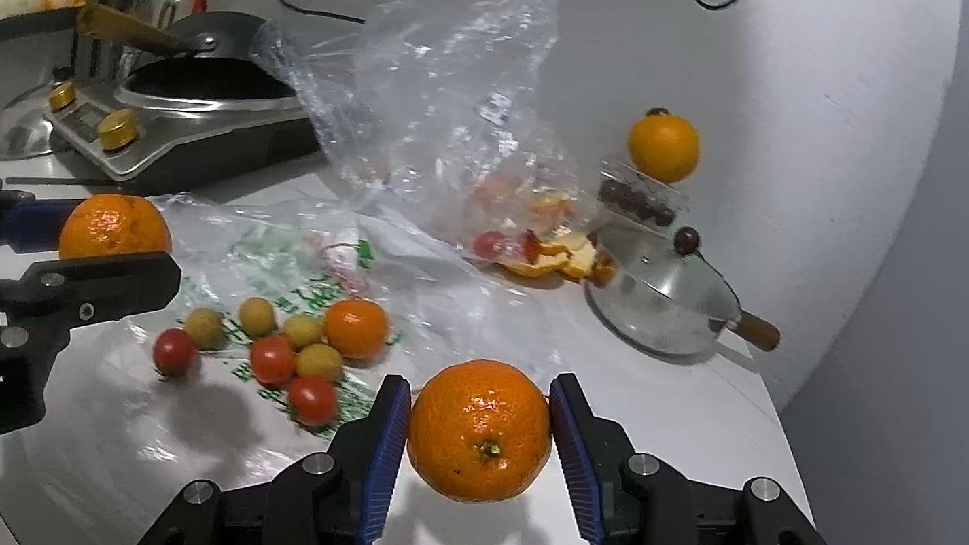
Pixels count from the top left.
Q1. The small steel pot near [664, 300] is smaller than the smaller orange near [355, 325] in real life: false or true?
A1. false

Q2. Would the small steel pot near [664, 300] have to move leftward in the picture to reach its centre?
A2. yes

